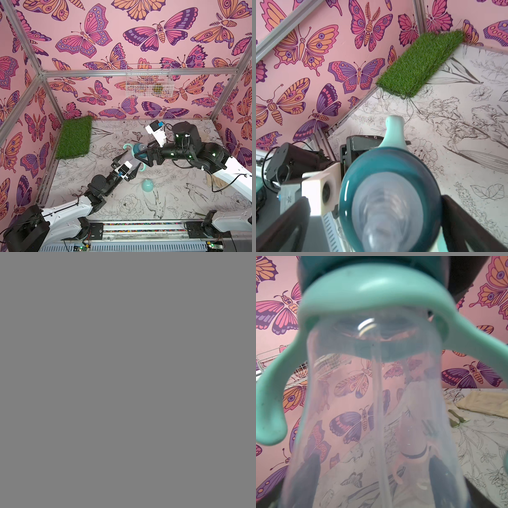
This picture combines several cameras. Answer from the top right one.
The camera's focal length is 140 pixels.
the dark teal nipple collar seen at [390, 172] sideways correction: 0.9 centimeters right.
the dark teal nipple collar seen at [390, 172] vertical offset from gripper line, end-effector frame: 2.7 centimeters up.
